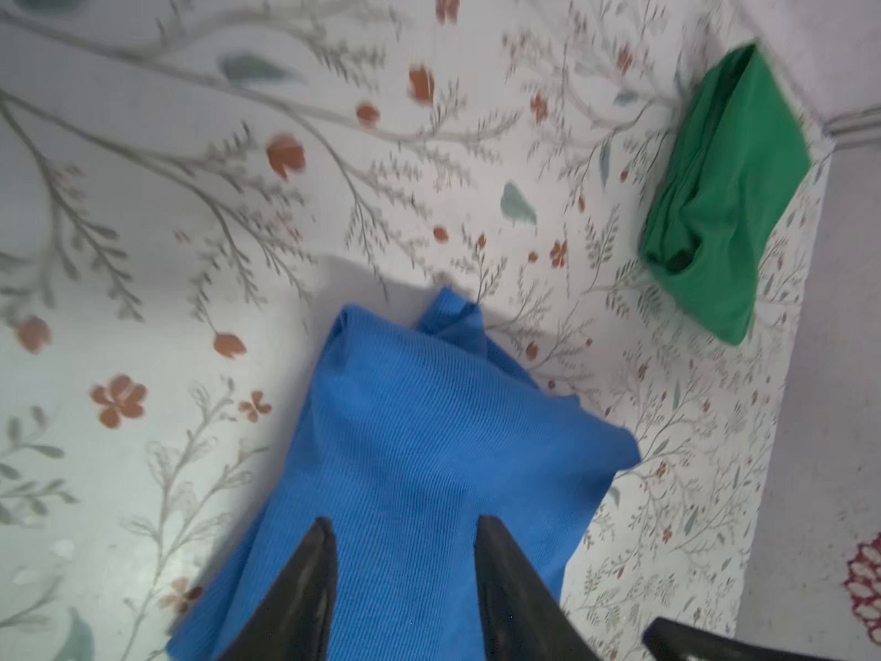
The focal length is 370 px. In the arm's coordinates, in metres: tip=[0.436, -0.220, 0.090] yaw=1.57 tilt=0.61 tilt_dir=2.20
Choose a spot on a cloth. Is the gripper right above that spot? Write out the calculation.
Cloth: pixel (432, 439)
Where the gripper would land: (330, 444)
Gap right in the picture ≈ 0.042 m
Gap up in the picture ≈ -0.003 m
Picture right, in the arm's axes = (cos(yaw), sin(yaw)) = (cos(1.57), sin(1.57)) = (0.001, 1.000)
Picture up, in the arm's axes = (-sin(yaw), cos(yaw)) = (-1.000, 0.001)
Move = gap right × picture right + gap up × picture up = 0.042 × (0.001, 1.000) + (-0.003) × (-1.000, 0.001) = (0.003, 0.042) m
New position = tip + move = (0.436, -0.220) + (0.003, 0.042) = (0.439, -0.178) m
Distance to move = √(0.003² + 0.042²) = 0.042 m
Lined up (within 0.02 m)? 0.042 ≥ 0.02, so no
